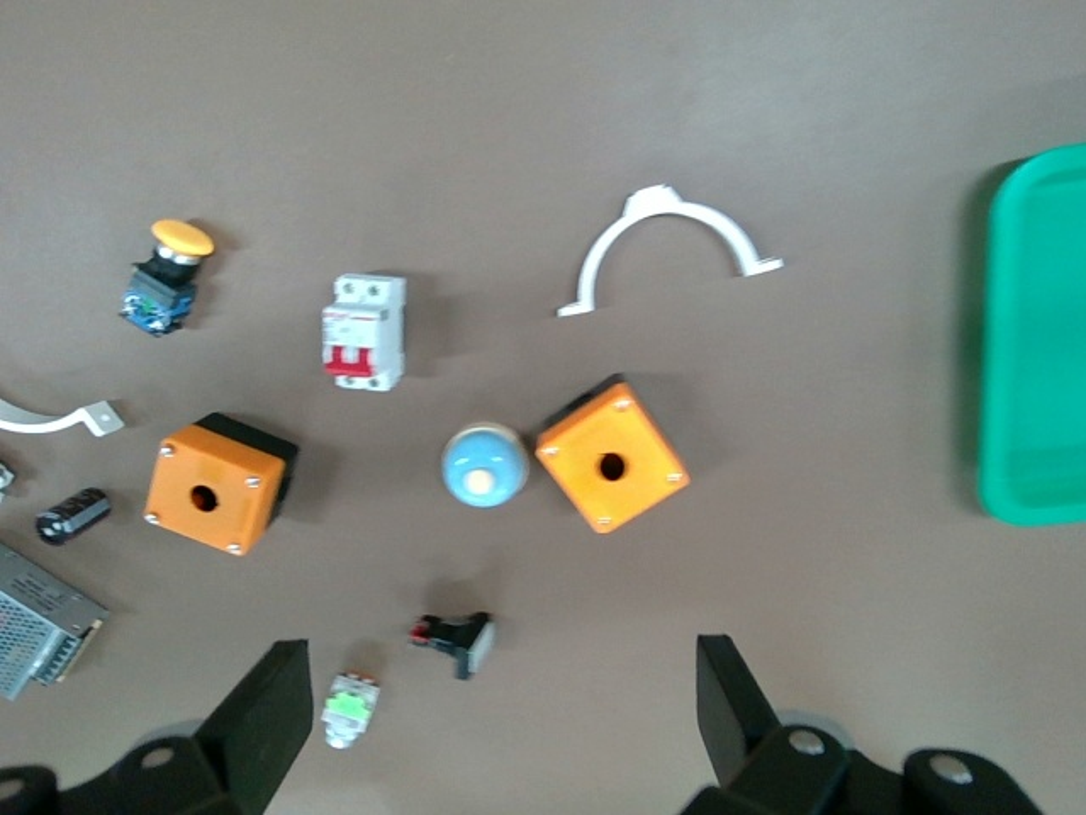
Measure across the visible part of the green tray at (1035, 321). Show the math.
Actual span ≈ 25.9 cm
Edges: (1032, 158), (1032, 523)
Span in the image = 523 - 158 = 365 px
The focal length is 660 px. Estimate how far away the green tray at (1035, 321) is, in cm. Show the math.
Depth = focal length × actual span / span in the image = 660 × 25.9 / 365 = 46.8 cm
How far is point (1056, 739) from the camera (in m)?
0.570
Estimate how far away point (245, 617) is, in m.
0.582
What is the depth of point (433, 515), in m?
0.539
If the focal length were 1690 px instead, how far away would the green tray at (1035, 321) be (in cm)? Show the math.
Depth = focal length × actual span / span in the image = 1690 × 25.9 / 365 = 119.9 cm
